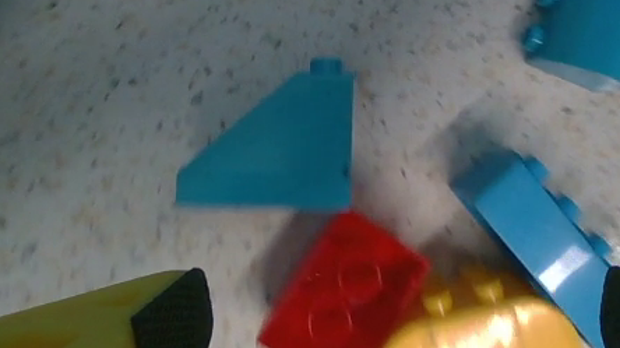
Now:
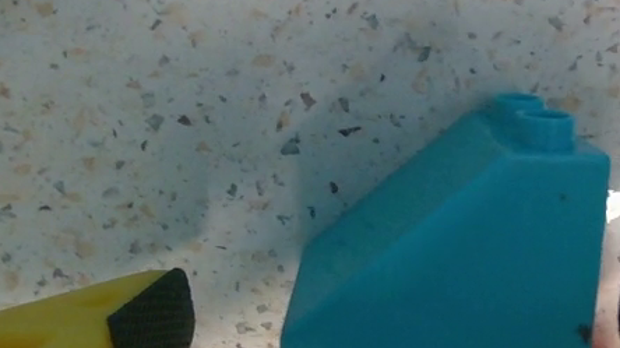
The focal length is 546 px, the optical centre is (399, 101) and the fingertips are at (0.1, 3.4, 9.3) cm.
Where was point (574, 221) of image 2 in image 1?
[334, 106]
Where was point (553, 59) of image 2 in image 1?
[353, 47]
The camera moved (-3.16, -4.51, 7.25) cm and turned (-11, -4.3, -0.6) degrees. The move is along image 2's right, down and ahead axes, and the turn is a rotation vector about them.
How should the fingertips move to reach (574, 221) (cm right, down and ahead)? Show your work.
Same point in image 1: (334, 106)
Lens distortion: small
Corrected for the turn = (334, 106) rotated by (11, 4.3, 0.6) degrees = (375, 0)
Parallax in y = 0 - 221 = -221 px
Pixels from centre = 0 - 101 = -101 px
Depth = (focal length * move down - pixels from centre * move ahead) / parallax = (546 * (-4.51) - (-101) * 7.25) / (-221) = (-2462.46 - (-732.25)) / (-221) = -1730.21 / (-221) = 7.8 cm
Right of the camera = (x - centre x) * depth / focal length = (574 - 399) * 7.8 / 546 = 2.5 cm
Down from the camera = (y - centre y) * depth / focal length = (221 - 101) * 7.8 / 546 = 1.7 cm
From the fingertips = (right, down, depth) - fingertips = (2.5, 1.7, 7.8) - (0.1, 3.4, 9.3) = (2.4, -1.7, -1.5) cm
Between the fingers? no
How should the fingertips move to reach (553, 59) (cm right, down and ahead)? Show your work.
Same point in image 1: (353, 47)
Lens distortion: small
Corrected for the turn = (353, 47) rotated by (11, 4.3, 0.6) degrees = (394, -62)
Parallax in x = 394 - 553 = -159 px
Pixels from centre = 394 - 399 = -5 px
Depth = (focal length * move right - pixels from centre * move ahead) / parallax = (546 * (-3.16) - (-5) * 7.25) / (-159) = (-1725.36 - (-36.25)) / (-159) = -1689.11 / (-159) = 10.6 cm
Right of the camera = (x - centre x) * depth / focal length = (553 - 399) * 10.6 / 546 = 3.0 cm
Down from the camera = (y - centre y) * depth / focal length = (59 - 101) * 10.6 / 546 = -0.8 cm
From the fingertips = (right, down, depth) - fingertips = (3.0, -0.8, 10.6) - (0.1, 3.4, 9.3) = (2.9, -4.2, 1.3) cm
Between the fingers? no
